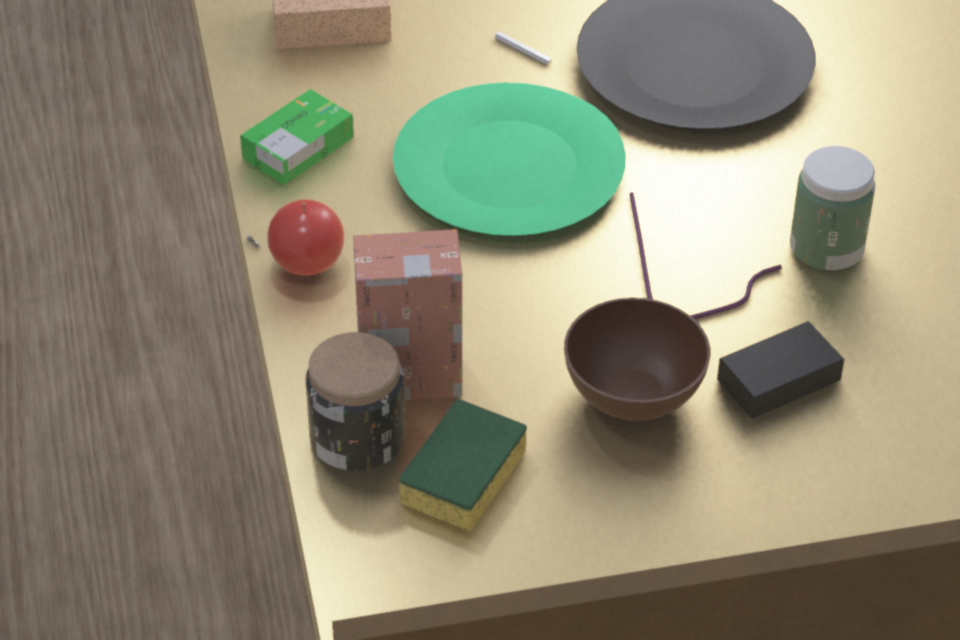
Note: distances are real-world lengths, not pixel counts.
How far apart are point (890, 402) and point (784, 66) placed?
502 mm

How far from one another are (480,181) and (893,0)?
0.577m

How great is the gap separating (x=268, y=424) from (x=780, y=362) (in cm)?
119.8

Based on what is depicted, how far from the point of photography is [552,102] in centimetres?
245.4

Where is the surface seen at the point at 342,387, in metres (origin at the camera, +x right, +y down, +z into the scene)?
(-0.123, 0.061, 2.026)

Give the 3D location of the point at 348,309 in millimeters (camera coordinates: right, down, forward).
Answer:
(-131, -10, 2243)

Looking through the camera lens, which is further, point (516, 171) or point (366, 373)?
point (516, 171)

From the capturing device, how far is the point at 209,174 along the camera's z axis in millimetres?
3570

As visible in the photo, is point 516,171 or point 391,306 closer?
point 391,306

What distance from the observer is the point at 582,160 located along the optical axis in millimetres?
2395

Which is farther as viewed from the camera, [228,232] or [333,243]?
[228,232]

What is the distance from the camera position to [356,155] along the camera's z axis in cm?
240.9

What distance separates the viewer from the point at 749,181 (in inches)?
93.79

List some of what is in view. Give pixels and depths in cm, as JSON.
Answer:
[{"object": "bowl", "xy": [636, 357], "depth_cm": 218.7}]

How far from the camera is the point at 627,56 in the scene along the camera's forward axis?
2525 mm

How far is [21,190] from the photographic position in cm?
354.0

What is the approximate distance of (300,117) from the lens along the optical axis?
2400 mm

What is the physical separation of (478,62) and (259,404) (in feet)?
2.840
